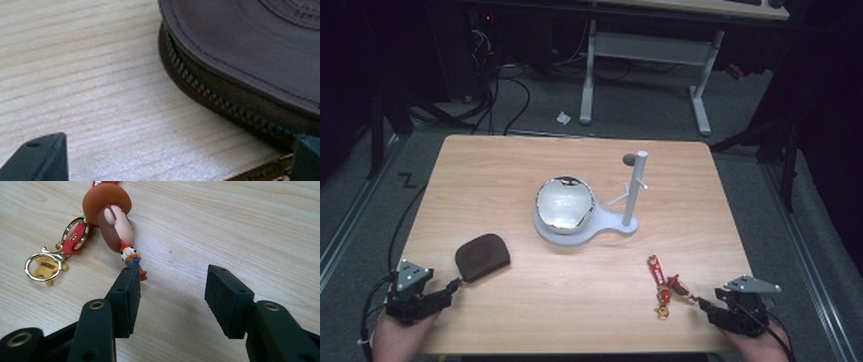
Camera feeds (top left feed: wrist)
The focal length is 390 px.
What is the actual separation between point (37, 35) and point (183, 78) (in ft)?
0.207

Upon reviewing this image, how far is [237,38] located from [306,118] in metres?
0.032

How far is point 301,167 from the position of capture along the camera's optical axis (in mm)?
90

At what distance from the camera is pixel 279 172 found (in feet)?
0.355

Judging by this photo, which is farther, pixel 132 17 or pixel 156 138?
pixel 132 17

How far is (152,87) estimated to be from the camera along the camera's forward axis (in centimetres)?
14.3

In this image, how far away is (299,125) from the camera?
11.3 cm

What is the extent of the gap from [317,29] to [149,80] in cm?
5.8

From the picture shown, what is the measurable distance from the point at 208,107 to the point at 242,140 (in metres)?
0.016

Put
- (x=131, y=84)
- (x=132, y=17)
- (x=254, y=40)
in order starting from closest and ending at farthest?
(x=254, y=40)
(x=131, y=84)
(x=132, y=17)

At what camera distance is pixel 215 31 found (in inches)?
4.91

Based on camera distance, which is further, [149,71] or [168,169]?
[149,71]

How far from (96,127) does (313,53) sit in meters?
0.072

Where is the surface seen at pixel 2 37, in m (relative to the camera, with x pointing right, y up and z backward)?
(-0.062, 0.021, -0.154)

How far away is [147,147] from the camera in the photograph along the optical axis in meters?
0.128

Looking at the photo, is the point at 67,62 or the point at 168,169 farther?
the point at 67,62

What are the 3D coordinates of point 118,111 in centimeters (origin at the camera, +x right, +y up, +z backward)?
(-1.5, -0.7, -13.6)

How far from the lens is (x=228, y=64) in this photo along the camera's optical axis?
0.386 feet

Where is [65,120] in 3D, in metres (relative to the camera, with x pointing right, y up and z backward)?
(-0.032, -0.010, -0.133)

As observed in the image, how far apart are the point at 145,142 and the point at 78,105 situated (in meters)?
0.027

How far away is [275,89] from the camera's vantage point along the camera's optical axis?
4.46 inches

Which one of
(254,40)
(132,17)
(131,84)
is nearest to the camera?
(254,40)

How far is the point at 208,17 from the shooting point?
128 millimetres
